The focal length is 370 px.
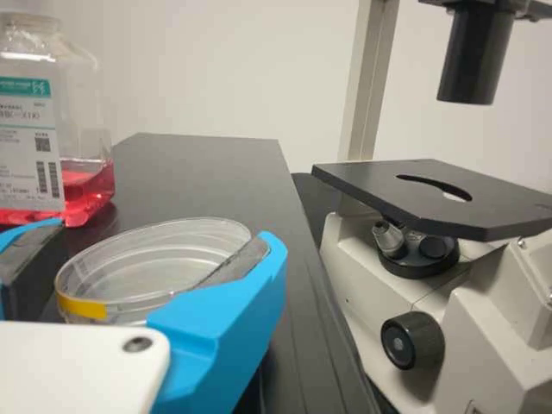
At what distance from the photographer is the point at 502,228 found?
0.912 feet

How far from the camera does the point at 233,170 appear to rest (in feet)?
1.560

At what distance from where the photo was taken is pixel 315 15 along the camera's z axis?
0.999m

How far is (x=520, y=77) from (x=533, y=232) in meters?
0.968

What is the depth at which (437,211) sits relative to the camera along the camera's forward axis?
29.7 cm

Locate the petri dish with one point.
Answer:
(104, 297)

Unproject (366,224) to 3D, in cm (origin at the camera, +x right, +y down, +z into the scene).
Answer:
(10.8, 2.2, 45.5)

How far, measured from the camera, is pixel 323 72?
1.054 m

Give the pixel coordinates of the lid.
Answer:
(147, 245)

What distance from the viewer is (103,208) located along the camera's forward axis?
32.7cm

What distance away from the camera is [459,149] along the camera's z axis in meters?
1.110

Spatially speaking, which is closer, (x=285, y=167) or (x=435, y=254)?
(x=435, y=254)

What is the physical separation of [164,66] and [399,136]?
67.6 centimetres

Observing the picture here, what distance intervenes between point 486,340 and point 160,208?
279 millimetres

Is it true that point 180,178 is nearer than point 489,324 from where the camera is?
No

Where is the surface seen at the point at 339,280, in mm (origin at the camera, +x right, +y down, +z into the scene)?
(74, 88, 444)

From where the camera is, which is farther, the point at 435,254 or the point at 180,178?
the point at 180,178

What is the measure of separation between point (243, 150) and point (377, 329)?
1.107 ft

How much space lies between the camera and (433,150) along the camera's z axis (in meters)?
1.106
